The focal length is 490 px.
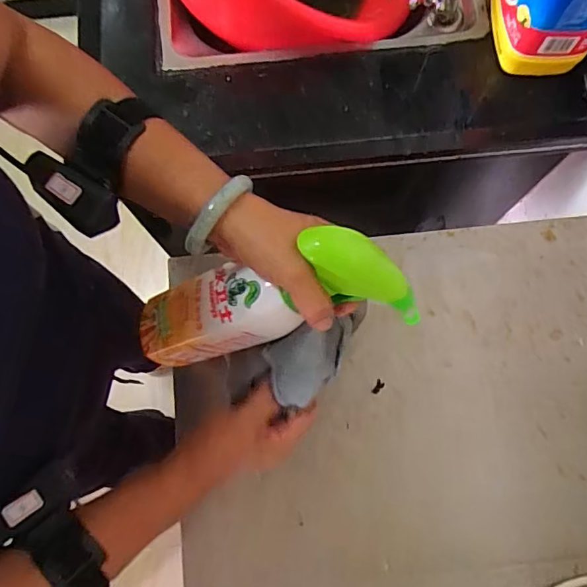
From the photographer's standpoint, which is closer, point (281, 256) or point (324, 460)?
point (281, 256)

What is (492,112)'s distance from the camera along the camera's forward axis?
1.900 feet

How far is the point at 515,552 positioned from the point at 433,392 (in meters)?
0.163

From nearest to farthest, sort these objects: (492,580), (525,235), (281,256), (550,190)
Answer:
(281,256), (492,580), (525,235), (550,190)

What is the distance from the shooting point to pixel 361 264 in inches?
13.28

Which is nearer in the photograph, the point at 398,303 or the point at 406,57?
the point at 398,303

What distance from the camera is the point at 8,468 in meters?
0.360

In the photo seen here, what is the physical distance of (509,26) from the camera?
0.531 meters

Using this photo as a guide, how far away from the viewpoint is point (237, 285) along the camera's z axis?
0.375 metres

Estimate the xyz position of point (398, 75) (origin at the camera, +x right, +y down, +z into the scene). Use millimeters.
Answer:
(125, -260, 590)

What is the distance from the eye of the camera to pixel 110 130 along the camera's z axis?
1.140ft

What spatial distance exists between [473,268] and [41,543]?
46.1cm

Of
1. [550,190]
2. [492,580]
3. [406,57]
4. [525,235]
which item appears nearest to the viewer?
[492,580]

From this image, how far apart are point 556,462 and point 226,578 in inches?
13.19

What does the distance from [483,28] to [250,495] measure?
589mm

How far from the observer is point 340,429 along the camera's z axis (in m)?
0.496

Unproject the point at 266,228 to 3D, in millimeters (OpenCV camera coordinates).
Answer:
(-19, -45, 344)

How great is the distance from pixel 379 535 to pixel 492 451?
0.450 ft

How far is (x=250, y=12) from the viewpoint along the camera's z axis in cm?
57.9

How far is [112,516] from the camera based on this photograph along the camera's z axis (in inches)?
14.77

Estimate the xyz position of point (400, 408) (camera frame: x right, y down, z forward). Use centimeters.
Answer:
(10.9, 11.6, 50.0)

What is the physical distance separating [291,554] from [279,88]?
1.664 ft

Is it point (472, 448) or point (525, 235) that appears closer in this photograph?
point (472, 448)
